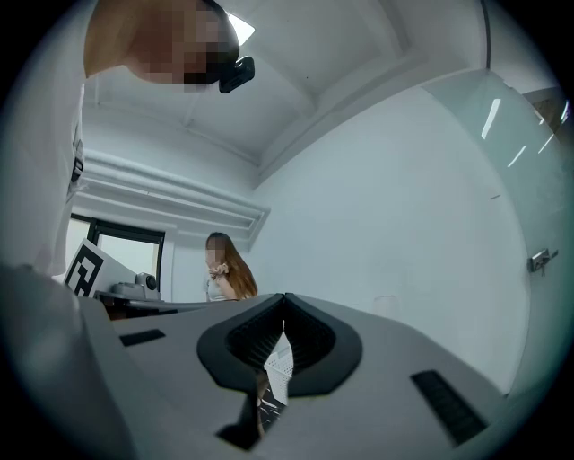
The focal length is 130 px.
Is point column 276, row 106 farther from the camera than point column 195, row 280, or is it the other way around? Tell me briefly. Point column 276, row 106 is farther.
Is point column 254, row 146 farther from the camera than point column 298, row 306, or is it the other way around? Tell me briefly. Point column 254, row 146 is farther.
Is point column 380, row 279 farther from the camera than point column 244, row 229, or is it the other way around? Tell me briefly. Point column 244, row 229 is farther.
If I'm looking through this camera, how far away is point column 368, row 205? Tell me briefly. Looks like 849 millimetres.
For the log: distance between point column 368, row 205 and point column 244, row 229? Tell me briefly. 1510 millimetres or so.
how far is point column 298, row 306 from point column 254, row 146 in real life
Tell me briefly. approx 2523 millimetres
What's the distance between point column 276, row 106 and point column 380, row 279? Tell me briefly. About 2286 millimetres apart.
